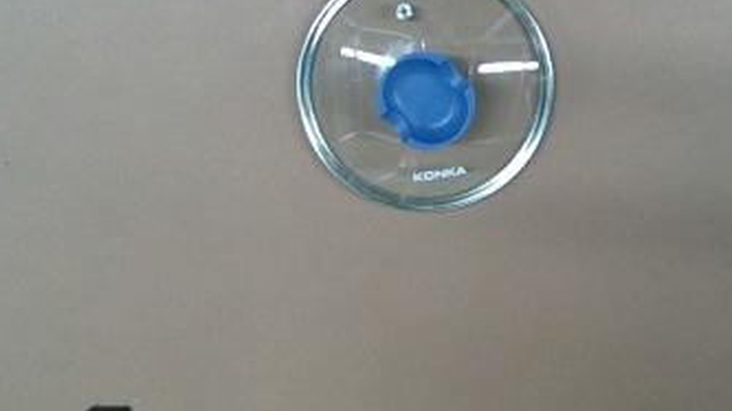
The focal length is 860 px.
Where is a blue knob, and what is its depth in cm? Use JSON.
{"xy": [425, 97], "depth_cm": 51.4}
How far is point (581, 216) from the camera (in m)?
0.604
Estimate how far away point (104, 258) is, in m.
0.601
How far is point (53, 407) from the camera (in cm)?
62.3
